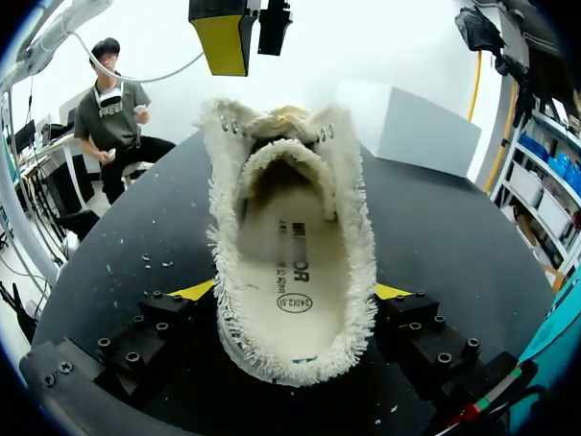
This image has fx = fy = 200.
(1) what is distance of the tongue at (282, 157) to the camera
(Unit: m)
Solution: roughly 0.115m
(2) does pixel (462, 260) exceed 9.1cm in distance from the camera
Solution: yes
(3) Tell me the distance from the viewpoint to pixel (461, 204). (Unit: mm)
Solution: roughly 246mm
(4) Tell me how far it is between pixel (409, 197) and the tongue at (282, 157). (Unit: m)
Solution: roughly 0.204m
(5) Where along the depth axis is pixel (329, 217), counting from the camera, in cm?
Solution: roughly 12.8cm
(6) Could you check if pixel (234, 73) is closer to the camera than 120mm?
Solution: yes
